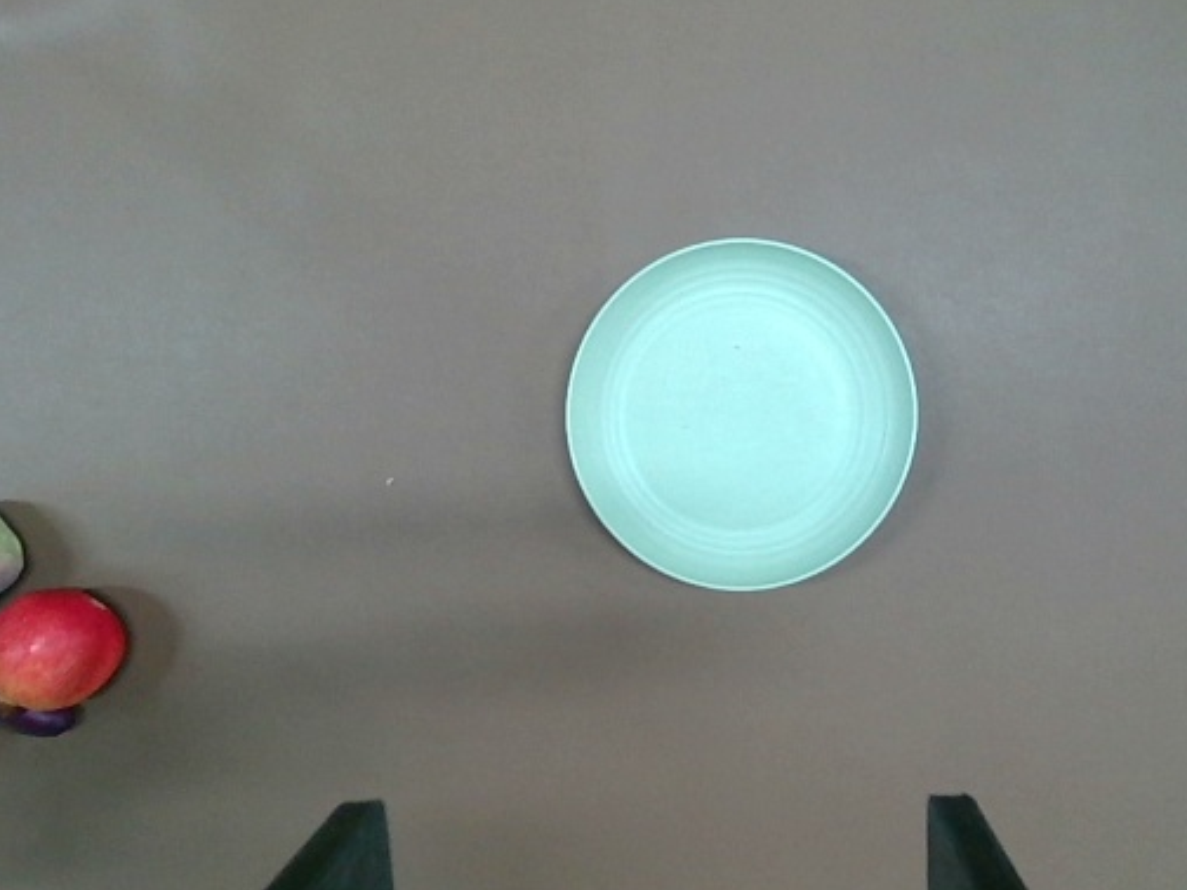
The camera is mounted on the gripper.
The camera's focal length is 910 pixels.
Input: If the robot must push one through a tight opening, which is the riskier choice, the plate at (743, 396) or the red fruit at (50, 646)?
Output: The plate.
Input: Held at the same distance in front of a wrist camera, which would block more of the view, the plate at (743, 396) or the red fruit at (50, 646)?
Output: The plate.
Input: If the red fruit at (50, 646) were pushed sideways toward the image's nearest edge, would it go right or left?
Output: Left.
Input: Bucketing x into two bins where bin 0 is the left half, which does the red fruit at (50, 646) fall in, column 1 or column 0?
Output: Column 0.
